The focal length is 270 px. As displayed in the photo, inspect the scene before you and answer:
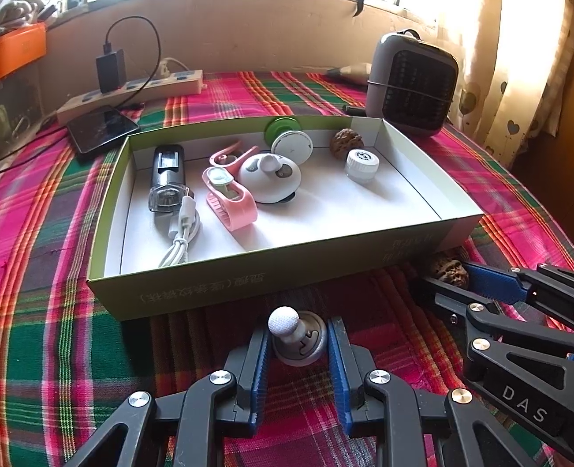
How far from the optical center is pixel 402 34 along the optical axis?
25.1cm

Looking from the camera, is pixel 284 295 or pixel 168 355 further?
pixel 284 295

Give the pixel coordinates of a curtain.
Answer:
(515,44)

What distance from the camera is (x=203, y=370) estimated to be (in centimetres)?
10.8

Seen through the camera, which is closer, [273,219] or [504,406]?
[504,406]

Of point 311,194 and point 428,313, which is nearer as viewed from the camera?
point 428,313

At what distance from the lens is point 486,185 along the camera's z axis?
10.50 inches

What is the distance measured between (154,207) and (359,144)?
0.176m

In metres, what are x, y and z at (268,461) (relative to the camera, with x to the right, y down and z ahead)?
(-0.009, 0.092, 0.082)

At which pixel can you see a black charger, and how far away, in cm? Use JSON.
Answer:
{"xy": [111, 70], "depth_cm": 29.9}

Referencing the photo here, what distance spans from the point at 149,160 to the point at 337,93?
13.59 inches

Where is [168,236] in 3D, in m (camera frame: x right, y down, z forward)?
(-0.074, 0.001, 0.157)

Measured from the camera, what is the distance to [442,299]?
11.7cm

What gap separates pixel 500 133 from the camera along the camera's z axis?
0.651 metres

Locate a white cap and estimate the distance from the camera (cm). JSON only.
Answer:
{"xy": [361, 166], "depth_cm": 20.8}

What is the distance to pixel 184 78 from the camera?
1.130 ft

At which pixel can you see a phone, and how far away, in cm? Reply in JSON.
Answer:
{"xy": [99, 128], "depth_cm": 25.3}

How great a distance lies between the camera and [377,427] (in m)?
0.058

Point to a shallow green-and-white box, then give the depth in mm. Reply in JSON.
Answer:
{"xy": [255, 271], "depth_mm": 118}

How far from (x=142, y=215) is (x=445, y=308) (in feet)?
0.625

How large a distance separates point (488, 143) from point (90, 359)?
3.495 ft

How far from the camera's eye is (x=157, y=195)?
0.159 meters

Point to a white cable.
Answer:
(187, 217)
